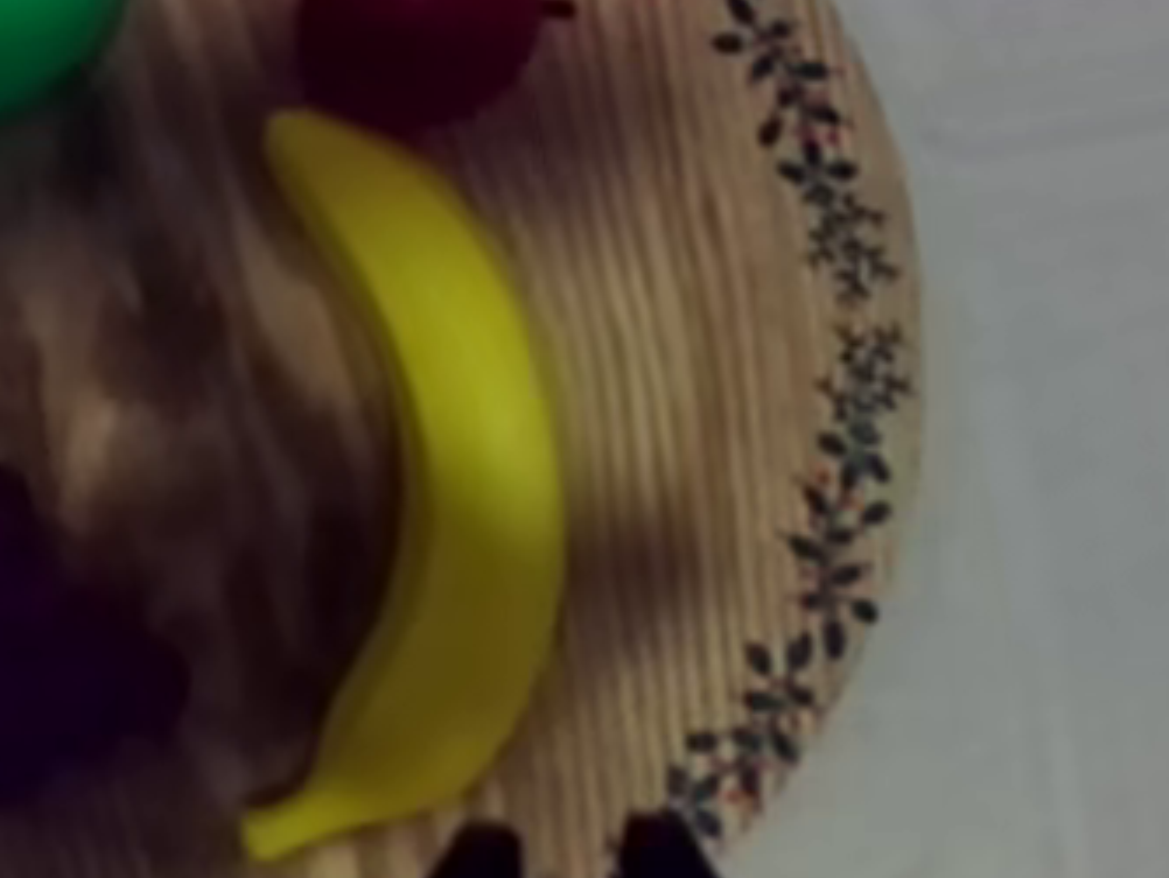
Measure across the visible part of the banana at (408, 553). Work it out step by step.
Real span ~ 12.6 cm
Edge pixels: (399, 818), (422, 161)
Span in the image = sqrt((422 - 399)**2 + (818 - 161)**2) = 657 px
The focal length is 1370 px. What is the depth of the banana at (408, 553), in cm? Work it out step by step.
Distance = focal length * real span / span in the image = 1370 * 12.6 / 657 = 26.3 cm
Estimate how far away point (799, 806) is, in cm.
31.6
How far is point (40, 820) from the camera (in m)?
0.25
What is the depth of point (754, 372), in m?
0.29
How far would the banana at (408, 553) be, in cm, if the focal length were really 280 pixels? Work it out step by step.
Distance = focal length * real span / span in the image = 280 * 12.6 / 657 = 5.4 cm
